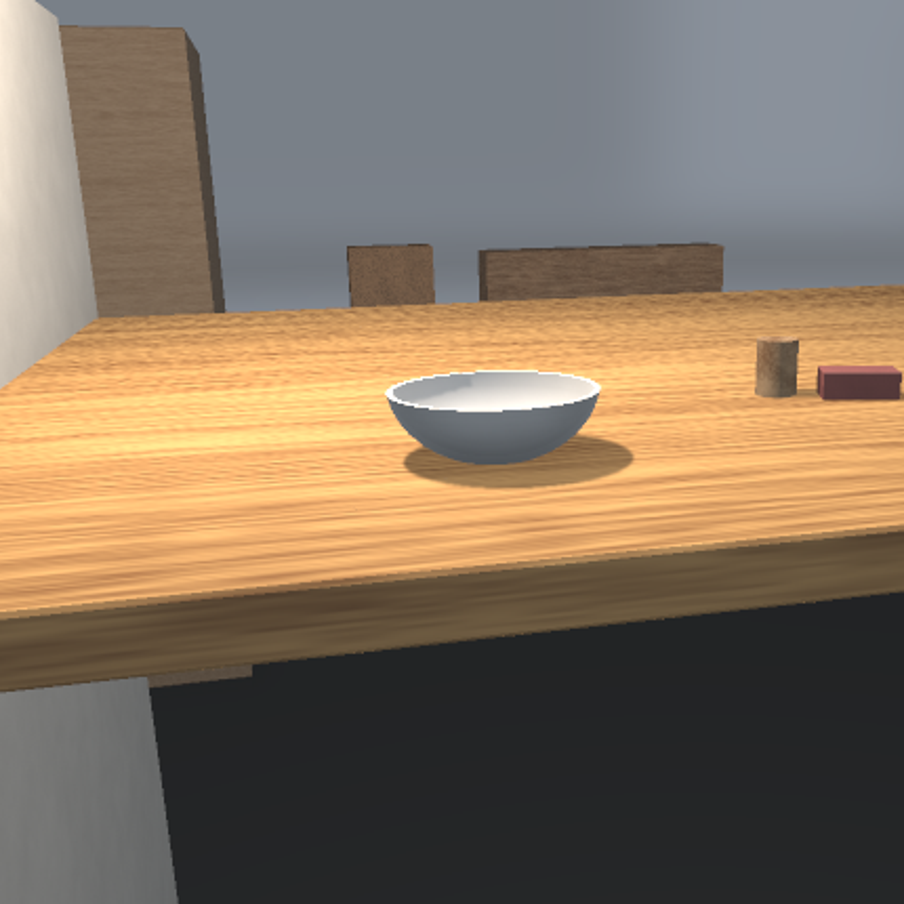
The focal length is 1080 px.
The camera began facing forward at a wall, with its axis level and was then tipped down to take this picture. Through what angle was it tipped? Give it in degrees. 14°
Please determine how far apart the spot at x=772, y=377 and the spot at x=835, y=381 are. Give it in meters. 0.040 meters
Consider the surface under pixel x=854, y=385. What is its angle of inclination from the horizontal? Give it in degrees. 90°
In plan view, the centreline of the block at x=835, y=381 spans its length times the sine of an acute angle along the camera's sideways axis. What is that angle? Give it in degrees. 80°
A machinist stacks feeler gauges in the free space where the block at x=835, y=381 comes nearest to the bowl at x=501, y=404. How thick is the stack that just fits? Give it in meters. 0.185 meters
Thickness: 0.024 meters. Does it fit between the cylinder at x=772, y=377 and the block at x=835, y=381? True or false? False
